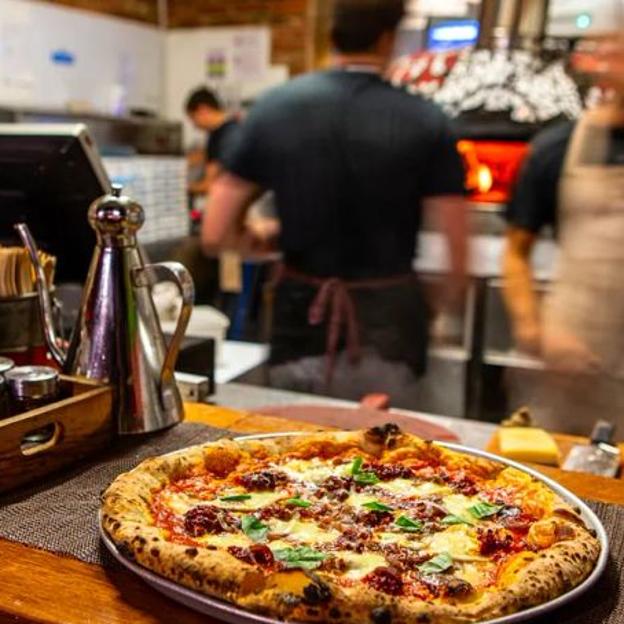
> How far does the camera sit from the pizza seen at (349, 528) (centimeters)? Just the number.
95.1
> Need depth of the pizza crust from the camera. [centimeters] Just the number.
82.3
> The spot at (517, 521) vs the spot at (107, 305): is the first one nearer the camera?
Yes.
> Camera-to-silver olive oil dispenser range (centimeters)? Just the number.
113.7
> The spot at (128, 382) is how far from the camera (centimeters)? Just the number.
113.6
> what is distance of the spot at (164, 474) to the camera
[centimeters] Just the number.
101.6
